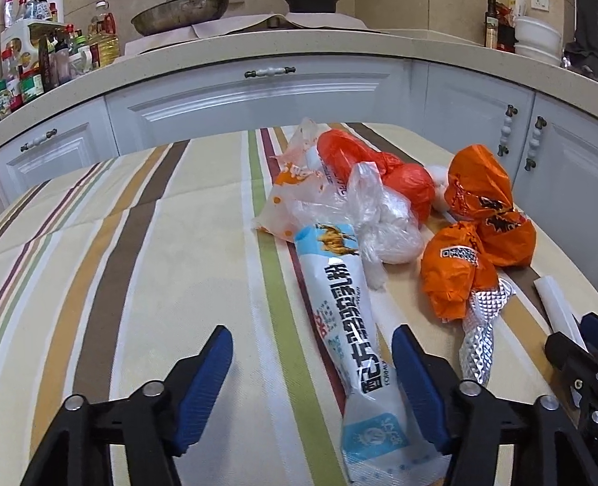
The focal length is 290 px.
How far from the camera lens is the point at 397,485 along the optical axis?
7.5cm

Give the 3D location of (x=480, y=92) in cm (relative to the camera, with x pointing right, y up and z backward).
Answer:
(40.2, 34.7, -50.7)

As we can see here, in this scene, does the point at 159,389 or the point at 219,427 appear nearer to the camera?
the point at 159,389

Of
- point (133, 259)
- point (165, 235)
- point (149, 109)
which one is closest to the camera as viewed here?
point (133, 259)

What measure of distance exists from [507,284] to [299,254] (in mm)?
120

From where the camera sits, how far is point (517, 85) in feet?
1.326

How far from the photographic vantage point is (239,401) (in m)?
0.116

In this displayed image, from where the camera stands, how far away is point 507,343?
0.124 m

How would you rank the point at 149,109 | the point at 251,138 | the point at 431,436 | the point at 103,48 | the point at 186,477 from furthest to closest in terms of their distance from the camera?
1. the point at 103,48
2. the point at 149,109
3. the point at 251,138
4. the point at 186,477
5. the point at 431,436

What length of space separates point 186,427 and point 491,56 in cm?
70.3

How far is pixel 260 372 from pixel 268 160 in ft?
0.830

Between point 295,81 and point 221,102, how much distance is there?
18.4 cm

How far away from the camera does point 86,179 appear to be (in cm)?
36.7

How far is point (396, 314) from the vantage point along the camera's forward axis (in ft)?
0.491

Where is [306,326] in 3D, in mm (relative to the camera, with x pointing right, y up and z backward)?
(4, -43, -148)

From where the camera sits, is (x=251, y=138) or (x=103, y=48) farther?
(x=103, y=48)

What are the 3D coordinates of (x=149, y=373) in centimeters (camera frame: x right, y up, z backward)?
(-7.8, -6.5, -12.6)

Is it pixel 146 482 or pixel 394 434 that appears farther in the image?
pixel 394 434

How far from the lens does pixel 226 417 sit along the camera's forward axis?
0.109m

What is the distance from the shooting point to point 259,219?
194 mm

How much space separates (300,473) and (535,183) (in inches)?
24.96

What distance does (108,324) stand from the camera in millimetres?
151

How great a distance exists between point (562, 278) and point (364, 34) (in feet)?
2.282
